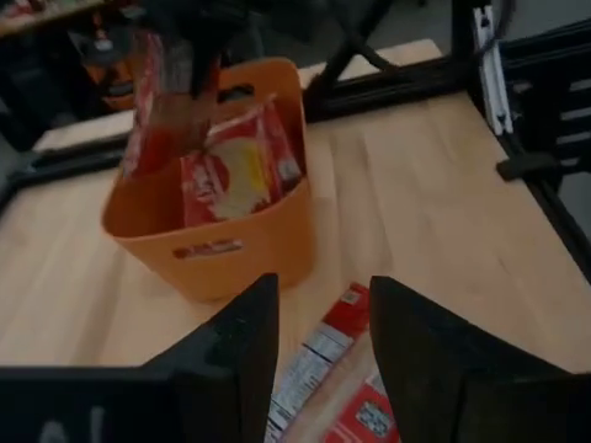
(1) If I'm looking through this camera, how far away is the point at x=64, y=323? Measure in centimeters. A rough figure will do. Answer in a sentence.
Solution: The point at x=64, y=323 appears at a camera distance of 43 centimeters.
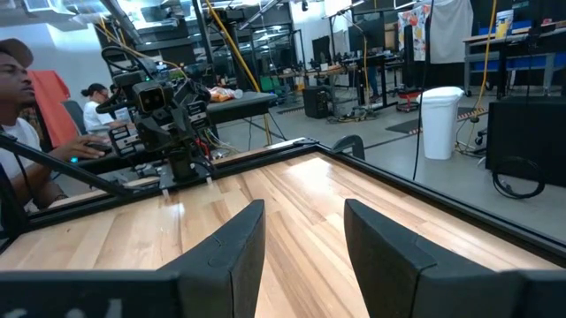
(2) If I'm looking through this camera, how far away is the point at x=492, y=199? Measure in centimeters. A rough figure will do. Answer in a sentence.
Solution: The point at x=492, y=199 appears at a camera distance of 187 centimeters.
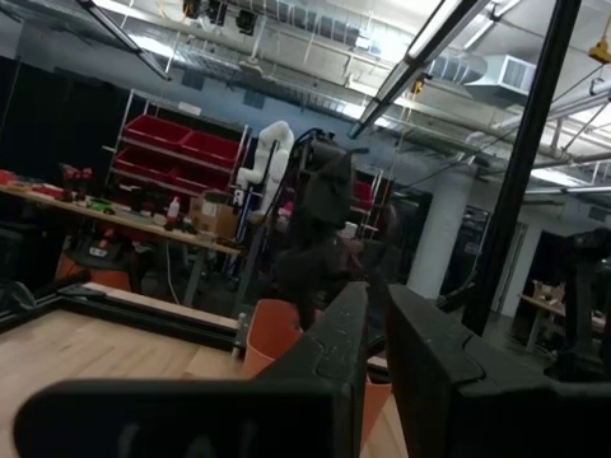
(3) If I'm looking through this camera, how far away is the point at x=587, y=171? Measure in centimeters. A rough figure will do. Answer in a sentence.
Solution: The point at x=587, y=171 appears at a camera distance of 441 centimeters.
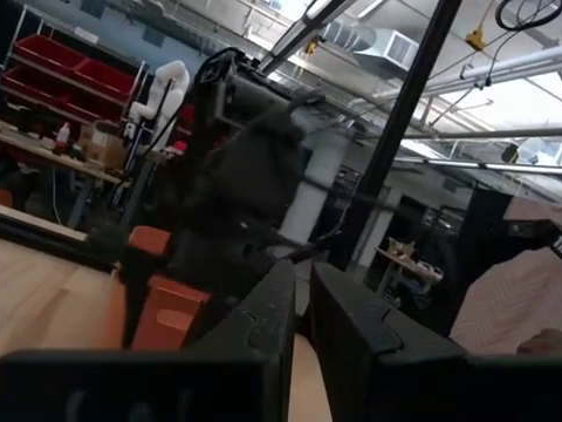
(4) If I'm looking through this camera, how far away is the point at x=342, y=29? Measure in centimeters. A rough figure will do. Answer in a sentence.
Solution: The point at x=342, y=29 appears at a camera distance of 333 centimeters.
